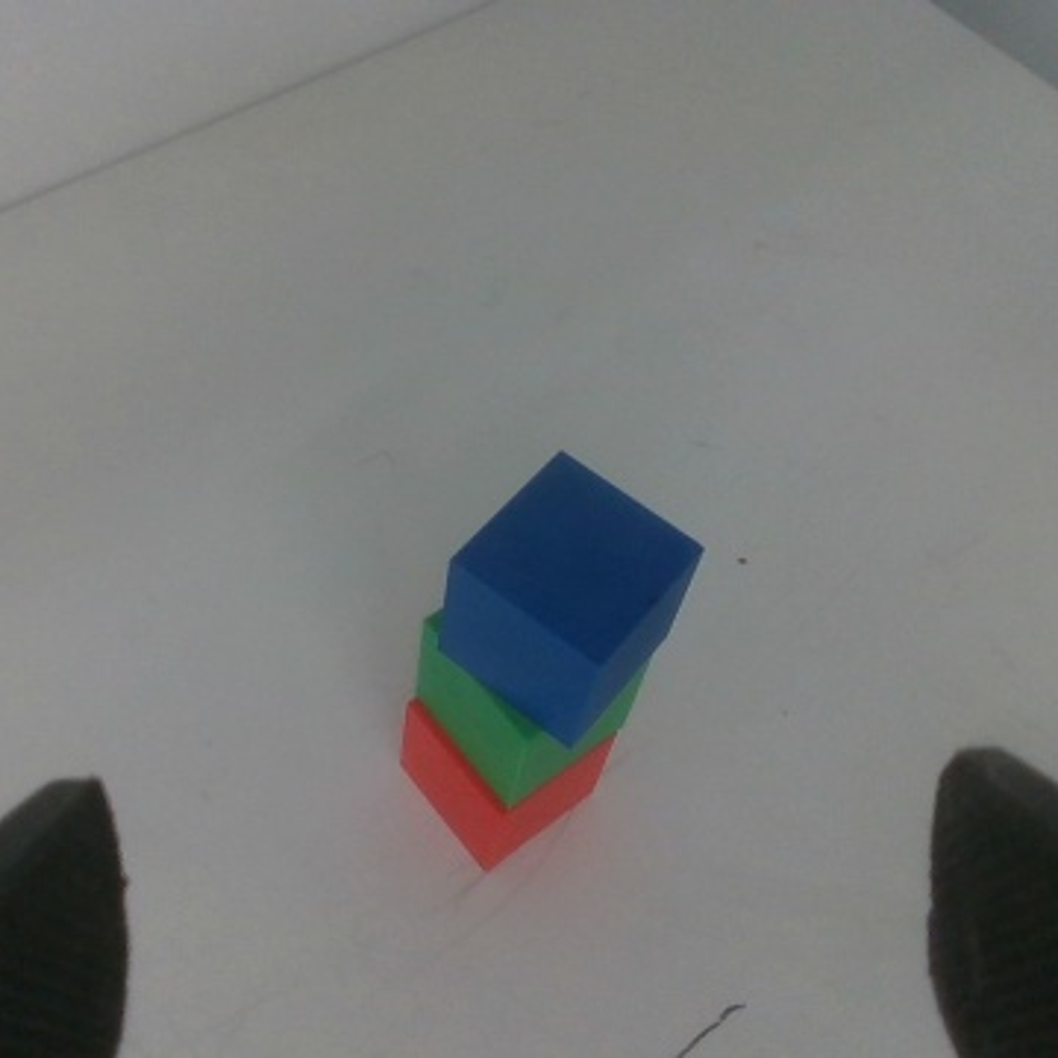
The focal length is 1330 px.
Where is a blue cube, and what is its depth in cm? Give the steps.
Position in the image: (568, 574)
Edge pixels: (491, 686), (634, 499)
Size in pixels = sqrt((634 - 491)^2 + (686 - 499)^2) = 235 px
Real size ≈ 6.7 cm
Depth = focal length * real size / size in pixels = 1330 * 6.7 / 235 = 37.9 cm
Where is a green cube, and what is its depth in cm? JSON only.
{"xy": [515, 753], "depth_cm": 39.1}
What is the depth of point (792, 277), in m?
0.660
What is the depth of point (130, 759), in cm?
49.0
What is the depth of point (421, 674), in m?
0.414
